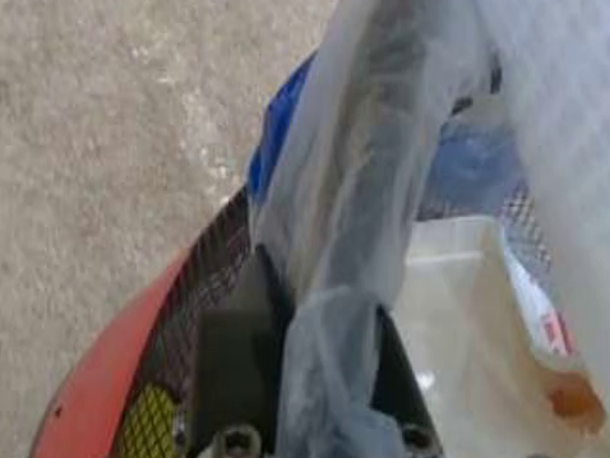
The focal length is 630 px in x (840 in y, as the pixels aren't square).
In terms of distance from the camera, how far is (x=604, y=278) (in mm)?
134

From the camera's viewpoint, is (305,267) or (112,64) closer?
(305,267)

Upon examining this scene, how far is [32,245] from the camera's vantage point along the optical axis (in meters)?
0.411

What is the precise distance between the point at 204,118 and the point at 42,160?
0.477 feet

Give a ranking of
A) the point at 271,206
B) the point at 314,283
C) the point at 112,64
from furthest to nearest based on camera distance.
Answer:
the point at 112,64 > the point at 271,206 > the point at 314,283

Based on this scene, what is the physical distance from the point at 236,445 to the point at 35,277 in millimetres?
348

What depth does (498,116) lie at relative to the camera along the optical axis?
15.2 centimetres

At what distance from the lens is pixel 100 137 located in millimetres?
474

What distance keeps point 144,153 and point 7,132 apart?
10.4cm

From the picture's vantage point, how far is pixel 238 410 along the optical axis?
0.107 m

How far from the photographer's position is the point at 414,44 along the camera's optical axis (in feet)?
0.423

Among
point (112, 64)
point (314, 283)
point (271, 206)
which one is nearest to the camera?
point (314, 283)

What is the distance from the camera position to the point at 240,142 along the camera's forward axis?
546 mm

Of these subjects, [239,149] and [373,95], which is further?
[239,149]

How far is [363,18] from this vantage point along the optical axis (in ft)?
0.432

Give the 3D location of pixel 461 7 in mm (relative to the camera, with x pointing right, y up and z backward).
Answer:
(31, 33, -134)

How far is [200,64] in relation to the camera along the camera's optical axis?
0.558 meters

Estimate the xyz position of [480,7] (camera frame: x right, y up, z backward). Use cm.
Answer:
(3.5, 3.3, -13.5)

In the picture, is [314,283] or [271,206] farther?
[271,206]

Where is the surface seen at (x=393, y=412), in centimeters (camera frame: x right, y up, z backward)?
(1.5, -2.4, -10.9)

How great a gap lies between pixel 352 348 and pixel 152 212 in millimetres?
386

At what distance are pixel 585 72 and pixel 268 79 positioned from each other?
1.627 feet
